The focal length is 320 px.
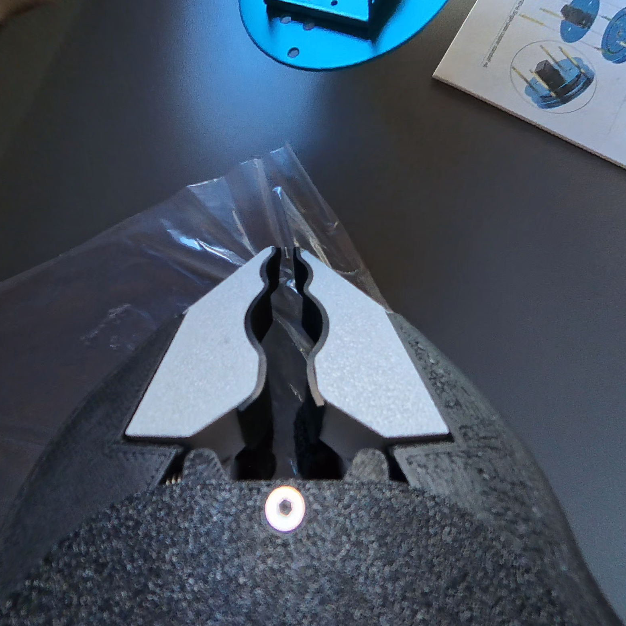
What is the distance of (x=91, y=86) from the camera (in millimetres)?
161

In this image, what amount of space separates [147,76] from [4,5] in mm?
93

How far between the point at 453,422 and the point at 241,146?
16.0 centimetres

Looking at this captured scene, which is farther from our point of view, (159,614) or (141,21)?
(141,21)

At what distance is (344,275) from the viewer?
0.159 m

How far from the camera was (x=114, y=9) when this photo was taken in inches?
6.53

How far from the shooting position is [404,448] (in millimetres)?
66

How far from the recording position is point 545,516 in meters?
0.058

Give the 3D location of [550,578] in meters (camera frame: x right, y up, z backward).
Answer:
(0.033, -0.037, -0.052)

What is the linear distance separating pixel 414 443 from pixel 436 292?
0.358 ft

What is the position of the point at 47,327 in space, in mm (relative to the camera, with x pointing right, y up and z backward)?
(-128, -6, -148)

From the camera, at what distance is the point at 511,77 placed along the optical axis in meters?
0.176

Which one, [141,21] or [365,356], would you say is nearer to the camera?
[365,356]

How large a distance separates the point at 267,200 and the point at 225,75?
0.079m

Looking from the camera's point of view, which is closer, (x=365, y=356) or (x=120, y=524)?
(x=120, y=524)

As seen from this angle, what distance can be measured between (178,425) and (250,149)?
5.79 inches

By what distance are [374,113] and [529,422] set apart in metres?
0.170

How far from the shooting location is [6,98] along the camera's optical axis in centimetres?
15.7

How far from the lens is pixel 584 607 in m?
0.049

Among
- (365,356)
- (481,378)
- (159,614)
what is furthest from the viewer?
(481,378)

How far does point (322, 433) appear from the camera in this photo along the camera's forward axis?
0.076 metres

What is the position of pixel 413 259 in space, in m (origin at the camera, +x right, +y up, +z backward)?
(0.050, 0.028, -0.163)

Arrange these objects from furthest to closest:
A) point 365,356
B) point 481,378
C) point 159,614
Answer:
point 481,378 > point 365,356 > point 159,614
